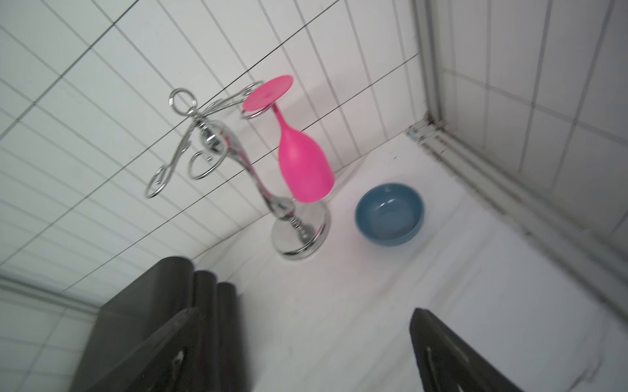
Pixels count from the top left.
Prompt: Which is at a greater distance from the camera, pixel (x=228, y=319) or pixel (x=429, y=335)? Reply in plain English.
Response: Pixel (x=228, y=319) is further away.

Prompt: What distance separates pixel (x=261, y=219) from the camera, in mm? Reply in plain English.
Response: 620 mm from the camera.

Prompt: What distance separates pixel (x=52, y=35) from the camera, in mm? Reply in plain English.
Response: I'd estimate 360 mm.

